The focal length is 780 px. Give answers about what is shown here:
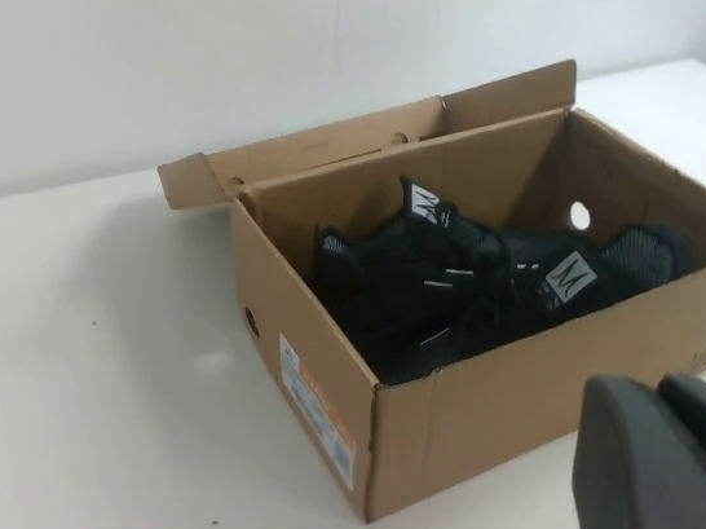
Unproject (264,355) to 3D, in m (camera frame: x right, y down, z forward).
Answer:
(-0.068, 0.070, 0.600)

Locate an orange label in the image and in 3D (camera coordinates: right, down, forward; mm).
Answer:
(317, 410), at (-23, 96, 515)

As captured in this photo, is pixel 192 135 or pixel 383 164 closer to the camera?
pixel 383 164

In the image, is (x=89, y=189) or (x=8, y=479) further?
(x=89, y=189)

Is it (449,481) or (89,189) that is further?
(89,189)

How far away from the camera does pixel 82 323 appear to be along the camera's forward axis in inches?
25.12

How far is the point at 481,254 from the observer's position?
1.984 ft

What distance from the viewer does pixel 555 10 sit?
3.045ft

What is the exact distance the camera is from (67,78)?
0.75m

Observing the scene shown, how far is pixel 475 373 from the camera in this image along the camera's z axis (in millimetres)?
449

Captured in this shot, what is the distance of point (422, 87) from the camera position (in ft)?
3.02

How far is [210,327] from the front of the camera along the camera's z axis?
638mm

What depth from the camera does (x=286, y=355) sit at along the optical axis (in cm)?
54.3

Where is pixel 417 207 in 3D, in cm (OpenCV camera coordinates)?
(4.8, -4.3, 58.8)

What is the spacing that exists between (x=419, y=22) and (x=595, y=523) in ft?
2.78

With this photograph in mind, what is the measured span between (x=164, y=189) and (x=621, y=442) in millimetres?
697

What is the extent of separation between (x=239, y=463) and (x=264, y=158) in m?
0.35

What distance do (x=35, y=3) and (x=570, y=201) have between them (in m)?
0.51
